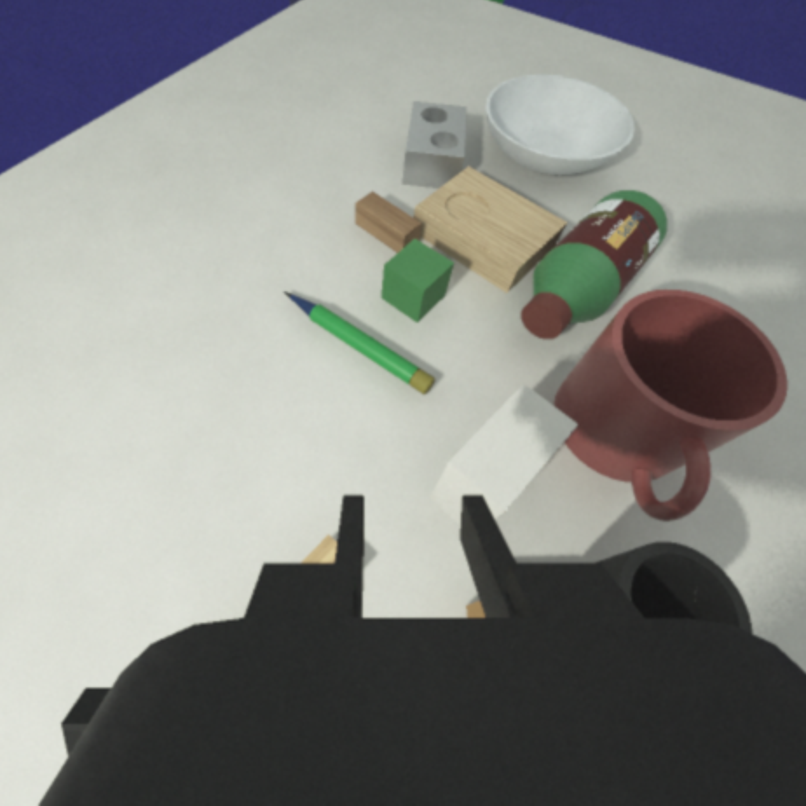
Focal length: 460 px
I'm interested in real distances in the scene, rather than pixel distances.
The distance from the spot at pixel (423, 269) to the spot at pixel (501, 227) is 3 inches.
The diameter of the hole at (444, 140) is 1 inch.
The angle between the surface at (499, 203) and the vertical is 90 degrees.
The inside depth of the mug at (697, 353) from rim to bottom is 3 inches.
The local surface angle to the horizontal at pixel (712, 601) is 90 degrees.
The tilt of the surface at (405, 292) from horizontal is 89 degrees.
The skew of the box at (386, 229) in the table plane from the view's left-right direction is 42 degrees.
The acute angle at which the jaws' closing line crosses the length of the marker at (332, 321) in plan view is 37 degrees.
